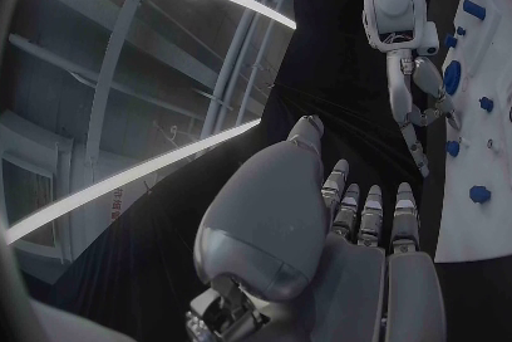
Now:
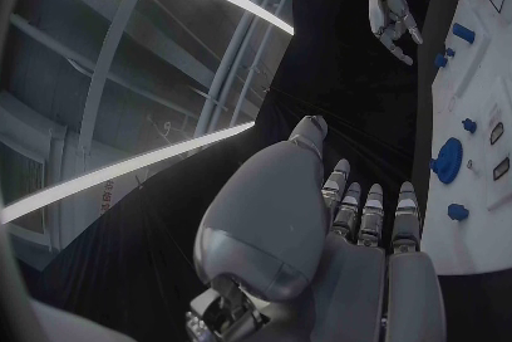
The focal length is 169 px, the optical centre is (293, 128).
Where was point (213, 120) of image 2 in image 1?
[219, 120]
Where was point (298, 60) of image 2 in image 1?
[301, 54]
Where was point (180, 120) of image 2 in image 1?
[186, 122]
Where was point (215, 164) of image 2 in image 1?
[223, 163]
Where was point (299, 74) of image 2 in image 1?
[303, 68]
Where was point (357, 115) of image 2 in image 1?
[364, 104]
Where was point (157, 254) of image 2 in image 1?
[168, 259]
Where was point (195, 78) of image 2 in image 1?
[198, 80]
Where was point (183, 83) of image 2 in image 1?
[187, 86]
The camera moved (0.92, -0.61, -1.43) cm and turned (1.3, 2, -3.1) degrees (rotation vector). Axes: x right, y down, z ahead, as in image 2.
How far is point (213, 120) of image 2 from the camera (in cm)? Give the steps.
Match in image 1: (219, 120)
Lens distortion: too large to triangulate
Estimated depth: about 216.4 cm
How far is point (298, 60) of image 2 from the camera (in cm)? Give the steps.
Match in image 1: (301, 54)
Lens distortion: too large to triangulate
Estimated depth: about 150.7 cm
